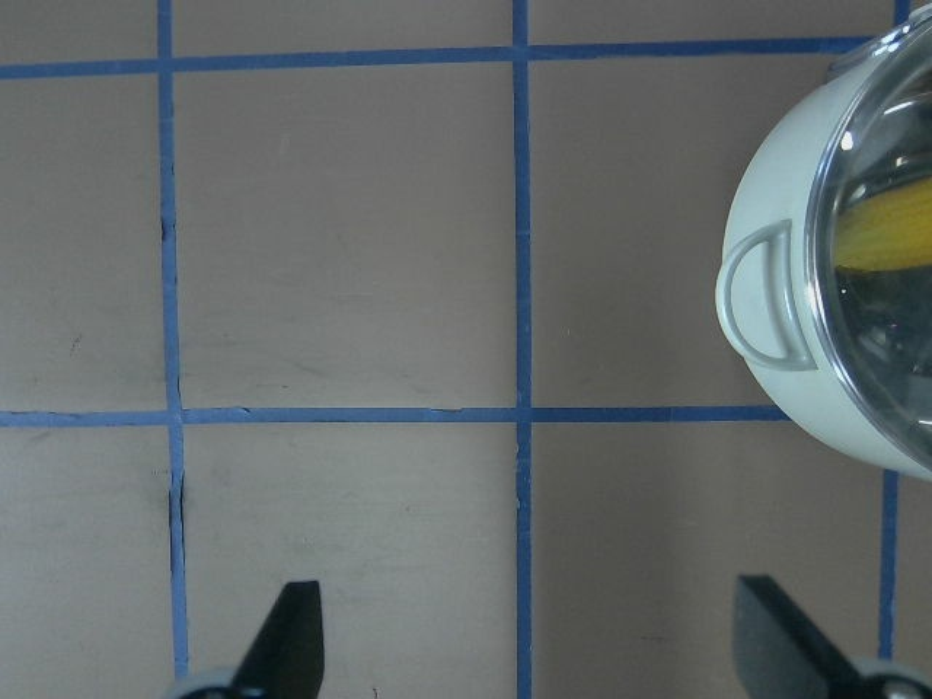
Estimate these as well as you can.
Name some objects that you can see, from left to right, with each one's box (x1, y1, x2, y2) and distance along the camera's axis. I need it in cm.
white pot: [716, 4, 932, 479], 32.4 cm
clear glass lid: [807, 17, 932, 467], 35.4 cm
yellow corn: [834, 178, 932, 271], 34.9 cm

